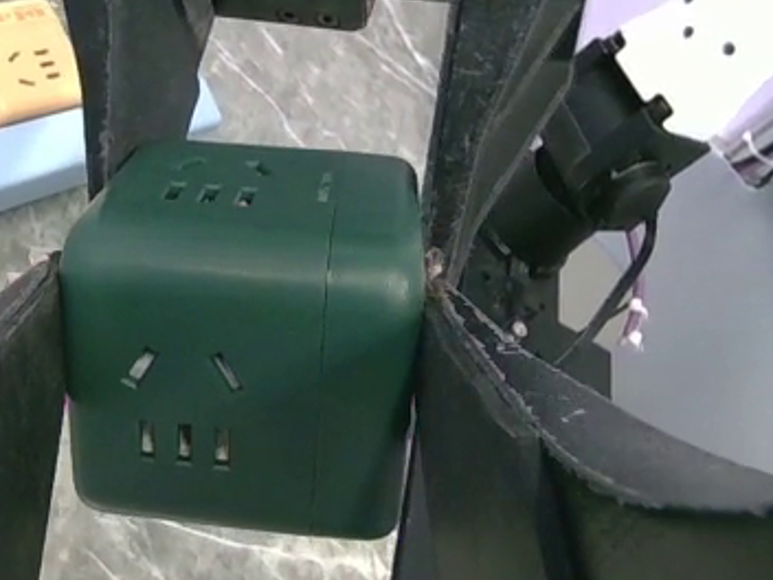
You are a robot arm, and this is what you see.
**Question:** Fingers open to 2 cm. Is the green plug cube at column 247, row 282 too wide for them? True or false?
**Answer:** true

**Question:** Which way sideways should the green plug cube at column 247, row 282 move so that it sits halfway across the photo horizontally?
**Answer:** right

